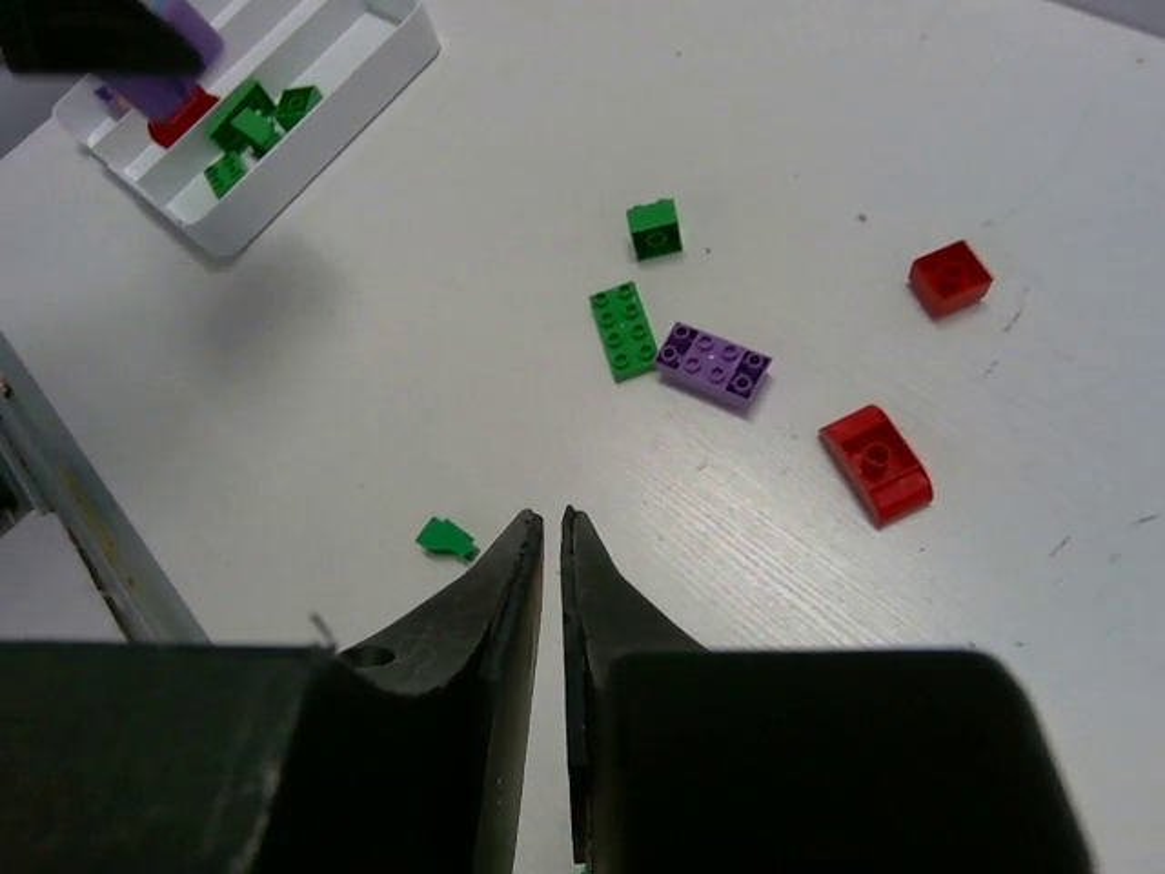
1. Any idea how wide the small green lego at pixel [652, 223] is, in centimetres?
It's about 3cm across.
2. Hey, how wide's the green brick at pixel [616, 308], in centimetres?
3cm wide.
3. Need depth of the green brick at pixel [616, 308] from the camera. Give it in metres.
Depth: 0.46m.
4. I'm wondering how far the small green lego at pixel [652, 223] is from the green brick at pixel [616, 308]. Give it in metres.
The distance is about 0.06m.
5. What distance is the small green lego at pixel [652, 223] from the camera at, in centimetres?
Approximately 45cm.
